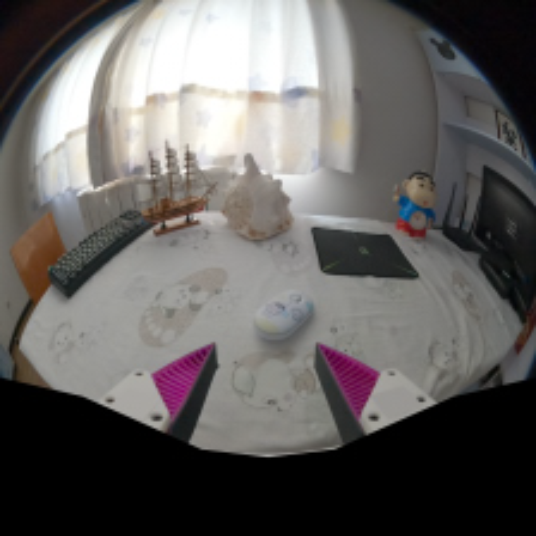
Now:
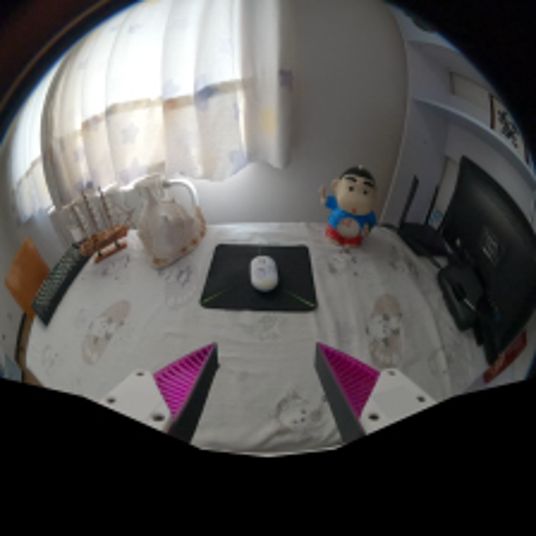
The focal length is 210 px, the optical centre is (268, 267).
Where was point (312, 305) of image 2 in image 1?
[415, 274]
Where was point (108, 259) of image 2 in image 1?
[175, 233]
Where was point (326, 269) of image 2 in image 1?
[411, 251]
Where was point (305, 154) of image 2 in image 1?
[366, 164]
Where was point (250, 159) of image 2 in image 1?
[320, 163]
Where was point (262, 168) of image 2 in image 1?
[330, 173]
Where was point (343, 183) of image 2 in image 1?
[414, 181]
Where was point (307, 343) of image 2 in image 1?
[424, 300]
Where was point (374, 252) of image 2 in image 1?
[434, 244]
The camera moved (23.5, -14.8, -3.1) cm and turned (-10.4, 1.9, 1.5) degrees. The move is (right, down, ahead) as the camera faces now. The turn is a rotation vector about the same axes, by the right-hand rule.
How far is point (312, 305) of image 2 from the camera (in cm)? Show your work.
Same point in image 1: (415, 274)
Lens distortion: too large to triangulate
Depth ≈ 43.9 cm
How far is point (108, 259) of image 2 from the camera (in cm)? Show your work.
Same point in image 1: (175, 233)
Lens distortion: too large to triangulate
Depth ≈ 50.4 cm
